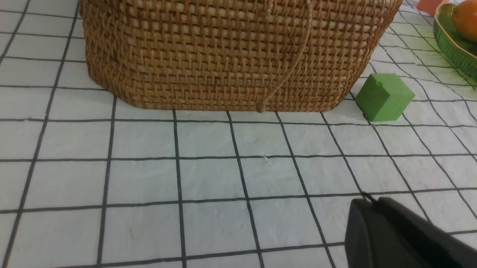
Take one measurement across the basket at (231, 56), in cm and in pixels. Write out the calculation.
True size ≈ 25.5 cm
Edge pixels: (85, 56), (370, 56)
Apparent size = 370 - 85 = 285 px
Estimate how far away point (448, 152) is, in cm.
35.6
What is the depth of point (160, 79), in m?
0.28
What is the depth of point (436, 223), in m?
0.28
